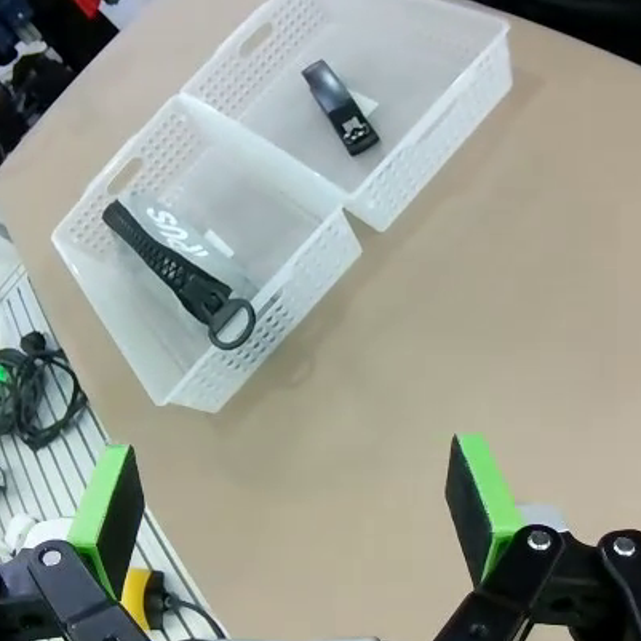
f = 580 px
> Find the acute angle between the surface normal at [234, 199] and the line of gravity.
1°
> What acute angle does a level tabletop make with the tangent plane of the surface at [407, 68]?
1°
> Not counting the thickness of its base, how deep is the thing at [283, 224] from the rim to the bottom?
72 millimetres
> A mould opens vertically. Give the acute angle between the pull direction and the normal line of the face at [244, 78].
82°
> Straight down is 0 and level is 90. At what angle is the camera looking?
34°
